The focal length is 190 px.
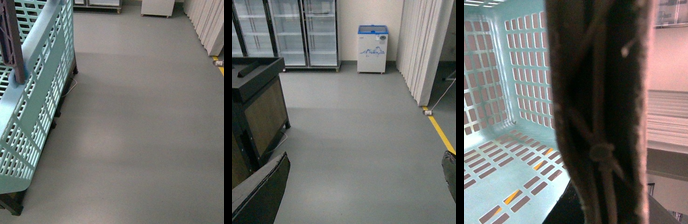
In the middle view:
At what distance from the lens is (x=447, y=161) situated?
0.310 ft

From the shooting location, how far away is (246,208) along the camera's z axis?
0.214 feet

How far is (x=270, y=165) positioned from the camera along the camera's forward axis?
0.281 ft

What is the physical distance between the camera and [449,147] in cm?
133.1

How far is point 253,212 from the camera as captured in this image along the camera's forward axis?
0.069m

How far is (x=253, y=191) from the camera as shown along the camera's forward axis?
0.229 ft
